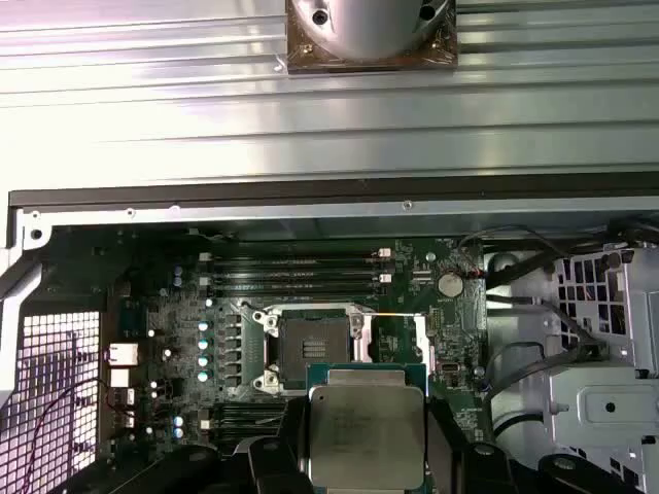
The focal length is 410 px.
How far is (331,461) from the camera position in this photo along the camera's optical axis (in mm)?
151

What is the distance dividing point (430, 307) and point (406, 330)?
0.093ft

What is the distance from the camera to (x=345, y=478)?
150 millimetres

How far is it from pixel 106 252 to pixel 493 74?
1.190ft

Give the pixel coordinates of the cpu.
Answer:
[366, 437]

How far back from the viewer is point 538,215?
20.5 cm

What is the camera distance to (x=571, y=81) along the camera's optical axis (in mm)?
372

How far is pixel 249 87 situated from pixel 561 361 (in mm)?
344

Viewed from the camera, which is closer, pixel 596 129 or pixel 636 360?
pixel 636 360

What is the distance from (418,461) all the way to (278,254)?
226 mm

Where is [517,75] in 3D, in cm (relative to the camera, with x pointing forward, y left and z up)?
(37.6, -17.7, 16.7)

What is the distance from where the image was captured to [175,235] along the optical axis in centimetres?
32.0

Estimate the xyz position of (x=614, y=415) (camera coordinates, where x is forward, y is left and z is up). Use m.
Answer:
(0.247, -0.176, -0.098)

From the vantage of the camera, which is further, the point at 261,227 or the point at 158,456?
the point at 158,456

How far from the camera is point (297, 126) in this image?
0.380 m

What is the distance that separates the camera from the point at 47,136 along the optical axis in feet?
1.280

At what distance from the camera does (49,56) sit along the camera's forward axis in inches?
15.62

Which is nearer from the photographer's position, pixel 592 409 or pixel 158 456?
pixel 592 409
